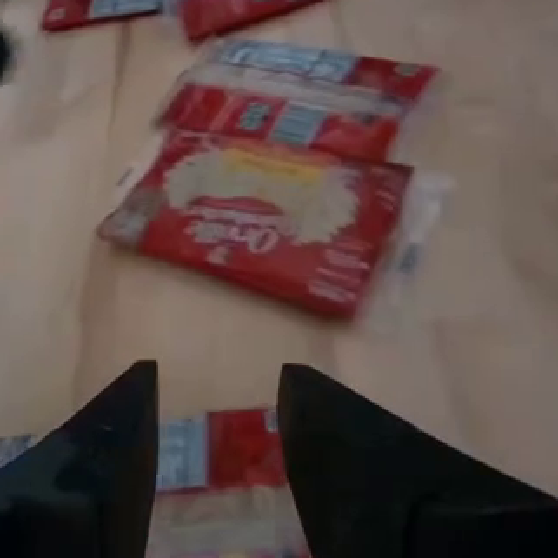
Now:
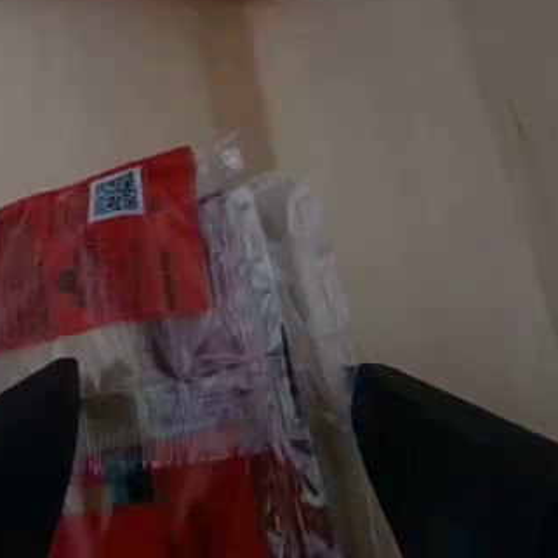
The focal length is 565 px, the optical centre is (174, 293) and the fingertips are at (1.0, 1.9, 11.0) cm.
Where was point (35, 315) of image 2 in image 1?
[240, 472]
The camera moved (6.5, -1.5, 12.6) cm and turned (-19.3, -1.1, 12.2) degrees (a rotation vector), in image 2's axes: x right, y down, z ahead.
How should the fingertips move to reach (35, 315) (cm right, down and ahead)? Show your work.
In image 1: (240, 472)
Lens distortion: small
With the camera's turn undone = (240, 472) rotated by (19.3, 1.1, -12.2) degrees = (263, 259)
Parallax in x = 263 - 35 = 228 px
Pixels from centre = 263 - 174 = 89 px
Depth = (focal length · move right - pixels from centre · move ahead) / parallax = (565 · 6.5 - 89 · 12.6) / 228 = (3672.5 - 1121.4) / 228 = 2551.1 / 228 = 11.2 cm
Right of the camera = (x - centre x) · depth / focal length = (35 - 174) · 11.2 / 565 = -2.8 cm
Down from the camera = (y - centre y) · depth / focal length = (315 - 293) · 11.2 / 565 = 0.4 cm
Offset = (right, down, depth) - fingertips = (-2.8, 0.4, 11.2) - (1.0, 1.9, 11.0) = (-3.8, -1.5, 0.2) cm
If I closed now, would that point be between the fingertips? maybe
